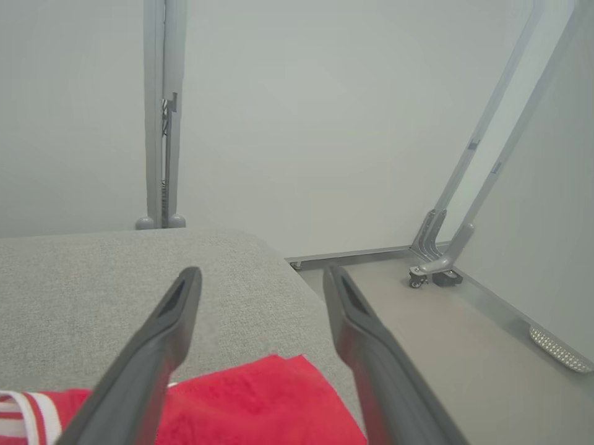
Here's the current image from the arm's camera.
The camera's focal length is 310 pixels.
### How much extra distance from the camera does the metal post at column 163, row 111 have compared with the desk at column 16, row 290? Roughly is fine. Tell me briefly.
The metal post at column 163, row 111 is 390 millimeters farther back.

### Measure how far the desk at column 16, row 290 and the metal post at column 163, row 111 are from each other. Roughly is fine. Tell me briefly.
481 millimeters or so.

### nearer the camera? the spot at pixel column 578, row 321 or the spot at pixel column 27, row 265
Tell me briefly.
Should be the spot at pixel column 27, row 265.

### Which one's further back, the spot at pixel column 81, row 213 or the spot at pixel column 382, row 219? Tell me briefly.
The spot at pixel column 382, row 219 sits farther back.

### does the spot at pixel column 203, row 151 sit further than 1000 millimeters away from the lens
Nope

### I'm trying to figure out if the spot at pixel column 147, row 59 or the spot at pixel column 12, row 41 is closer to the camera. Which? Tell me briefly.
The spot at pixel column 12, row 41 is the nearer one.

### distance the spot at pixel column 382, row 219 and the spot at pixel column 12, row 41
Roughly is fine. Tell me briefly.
Approximately 1064 millimeters.

